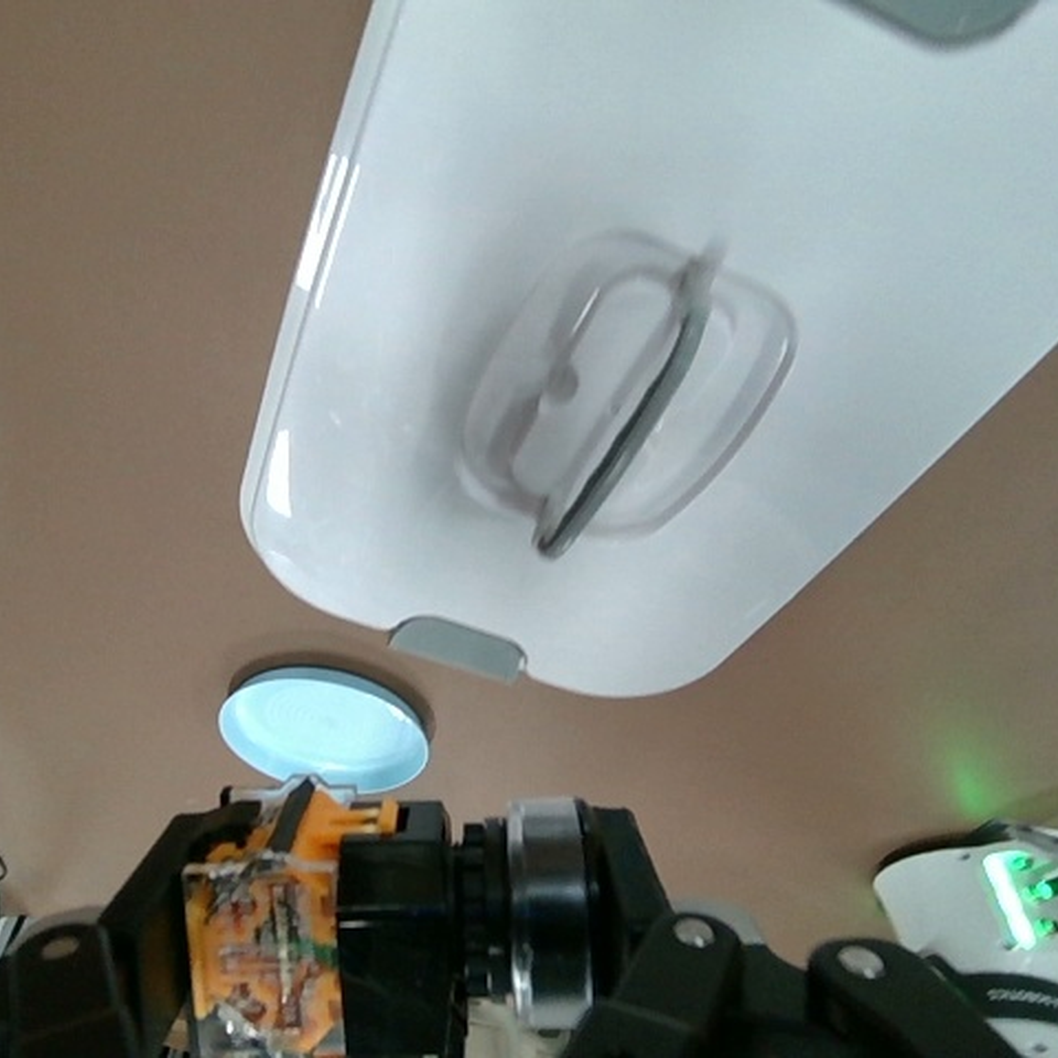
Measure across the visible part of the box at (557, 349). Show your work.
True size ≈ 26.1 cm
Opposite edges: (276, 349), (1050, 349)
Apparent size = 1050 − 276 = 774 px
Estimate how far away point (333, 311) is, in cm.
29.1
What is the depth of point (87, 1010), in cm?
9.4
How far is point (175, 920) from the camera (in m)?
0.132
